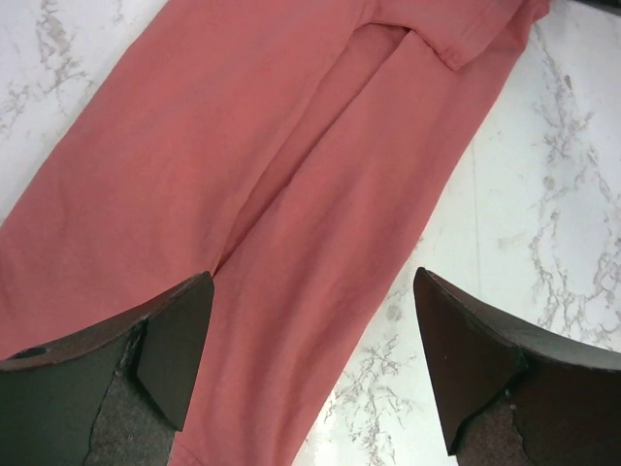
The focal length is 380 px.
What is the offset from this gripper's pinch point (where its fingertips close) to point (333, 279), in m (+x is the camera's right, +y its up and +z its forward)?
(0.014, -0.014, 0.132)

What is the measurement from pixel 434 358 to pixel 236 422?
0.18 metres

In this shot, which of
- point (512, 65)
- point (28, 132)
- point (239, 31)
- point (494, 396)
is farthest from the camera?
point (512, 65)

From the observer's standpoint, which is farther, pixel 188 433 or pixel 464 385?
pixel 188 433

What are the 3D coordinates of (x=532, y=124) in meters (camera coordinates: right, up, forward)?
(0.200, 0.101, 0.348)

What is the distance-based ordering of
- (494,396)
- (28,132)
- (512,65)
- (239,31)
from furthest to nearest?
1. (512,65)
2. (239,31)
3. (28,132)
4. (494,396)

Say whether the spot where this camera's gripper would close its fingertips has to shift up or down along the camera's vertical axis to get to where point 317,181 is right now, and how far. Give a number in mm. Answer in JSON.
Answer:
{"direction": "up", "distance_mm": 59}

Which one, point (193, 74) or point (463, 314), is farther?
point (193, 74)

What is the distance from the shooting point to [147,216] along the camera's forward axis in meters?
0.26

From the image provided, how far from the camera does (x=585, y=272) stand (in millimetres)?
348

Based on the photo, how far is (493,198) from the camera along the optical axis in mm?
329

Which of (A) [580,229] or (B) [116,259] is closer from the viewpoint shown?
(B) [116,259]

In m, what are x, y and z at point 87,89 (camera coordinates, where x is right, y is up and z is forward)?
(-0.154, 0.098, 0.255)

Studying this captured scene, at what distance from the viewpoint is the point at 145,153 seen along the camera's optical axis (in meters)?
0.26

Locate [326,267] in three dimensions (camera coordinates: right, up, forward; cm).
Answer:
(0.8, -2.4, 28.2)

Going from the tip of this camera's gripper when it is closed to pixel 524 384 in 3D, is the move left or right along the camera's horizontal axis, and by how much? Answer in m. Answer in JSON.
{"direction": "right", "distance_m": 0.041}

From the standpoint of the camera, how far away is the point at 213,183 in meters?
0.27

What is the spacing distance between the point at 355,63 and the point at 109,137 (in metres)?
0.20

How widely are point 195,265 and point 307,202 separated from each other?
92 mm

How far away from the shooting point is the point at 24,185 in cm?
24.0

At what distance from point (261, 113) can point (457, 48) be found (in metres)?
0.17

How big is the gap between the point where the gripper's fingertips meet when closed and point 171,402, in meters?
0.07

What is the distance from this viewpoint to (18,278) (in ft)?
0.77

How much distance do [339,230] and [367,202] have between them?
0.103 feet

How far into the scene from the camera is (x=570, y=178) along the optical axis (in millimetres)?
354

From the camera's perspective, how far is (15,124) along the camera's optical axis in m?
0.24

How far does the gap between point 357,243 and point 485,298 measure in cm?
12.5
